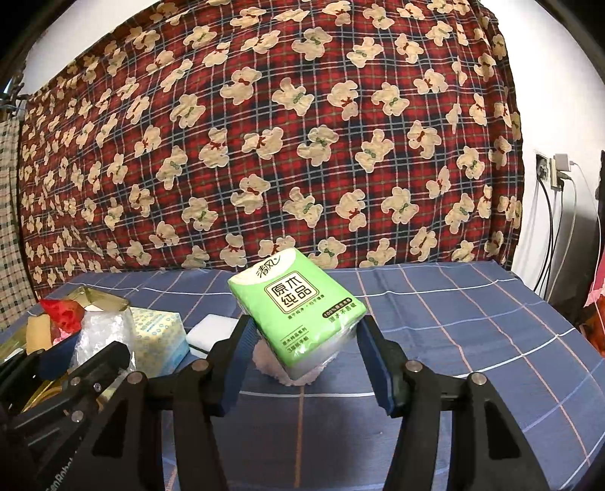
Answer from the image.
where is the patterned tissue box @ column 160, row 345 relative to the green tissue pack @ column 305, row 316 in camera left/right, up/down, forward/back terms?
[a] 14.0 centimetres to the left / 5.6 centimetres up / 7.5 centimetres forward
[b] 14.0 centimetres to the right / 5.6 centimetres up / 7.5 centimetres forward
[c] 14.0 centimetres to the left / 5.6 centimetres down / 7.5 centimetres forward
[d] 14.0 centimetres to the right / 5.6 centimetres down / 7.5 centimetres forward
c
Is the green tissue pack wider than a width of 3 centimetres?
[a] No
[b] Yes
b
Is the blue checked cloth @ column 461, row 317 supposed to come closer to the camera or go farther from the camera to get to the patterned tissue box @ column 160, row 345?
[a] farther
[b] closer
b
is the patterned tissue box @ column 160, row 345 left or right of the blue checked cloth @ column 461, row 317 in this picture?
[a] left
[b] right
a
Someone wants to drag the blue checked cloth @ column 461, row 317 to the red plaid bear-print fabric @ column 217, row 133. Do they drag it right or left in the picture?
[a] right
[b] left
b
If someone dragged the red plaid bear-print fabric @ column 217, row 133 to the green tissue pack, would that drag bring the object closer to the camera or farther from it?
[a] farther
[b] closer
b
